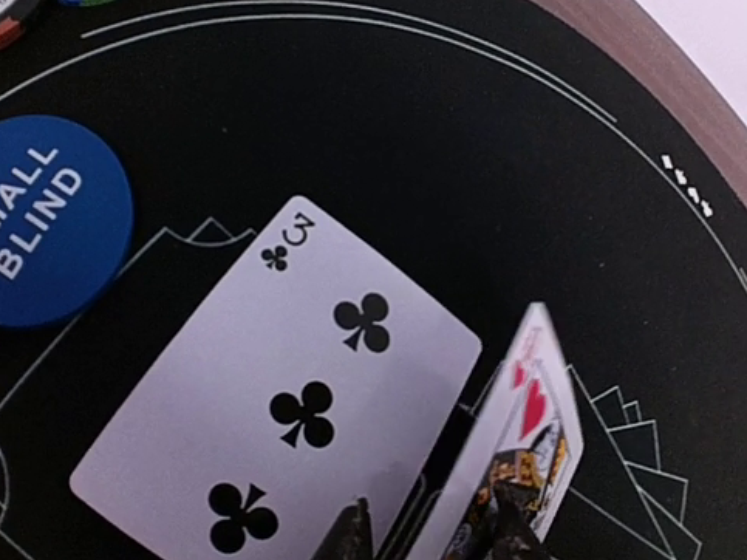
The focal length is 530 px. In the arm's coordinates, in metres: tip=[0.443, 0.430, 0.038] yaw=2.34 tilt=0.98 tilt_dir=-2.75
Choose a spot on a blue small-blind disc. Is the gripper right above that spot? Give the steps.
Blue small-blind disc: at (30, 220)
Spot straight below the gripper: (431, 527)
Gap right in the image ~ -0.086 m
Gap up in the image ~ 0.052 m
Image right, in the arm's axes = (cos(yaw), sin(yaw)) = (cos(2.34), sin(2.34)) = (-0.696, 0.718)
Image up, in the arm's axes = (-sin(yaw), cos(yaw)) = (-0.718, -0.696)
Move = gap right * image right + gap up * image up = -0.086 * (-0.696, 0.718) + 0.052 * (-0.718, -0.696) = (0.023, -0.098) m
Target = tip + move = (0.443, 0.430) + (0.023, -0.098) = (0.466, 0.332) m
Distance to move = sqrt(0.023**2 + (-0.098)**2) = 0.101 m
Lined up (within 0.02 m)? 0.101 >= 0.02, so no
